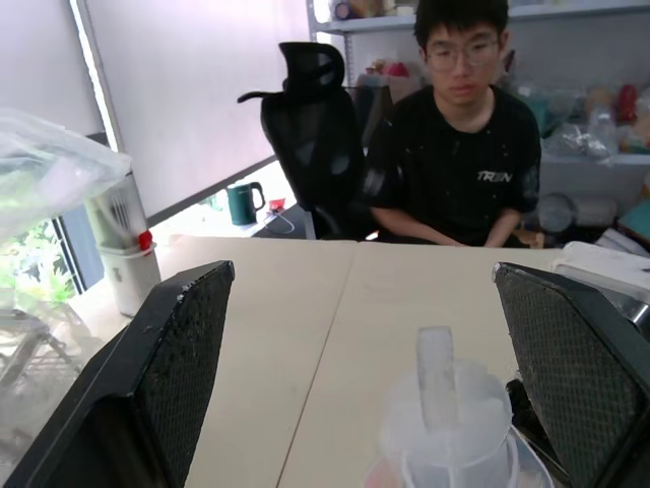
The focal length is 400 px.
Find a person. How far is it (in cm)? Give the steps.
Pixel: (462, 153)
Edges: (387, 120), (536, 125)
Apparent size = sqrt((536 - 387)^2 + (125 - 120)^2) = 149 px
Physical size ≈ 34.4 cm
Distance = focal length * physical size / apparent size = 400 * 34.4 / 149 = 92.3 cm
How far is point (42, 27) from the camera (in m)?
0.835
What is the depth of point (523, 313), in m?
0.090
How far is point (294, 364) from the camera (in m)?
0.437
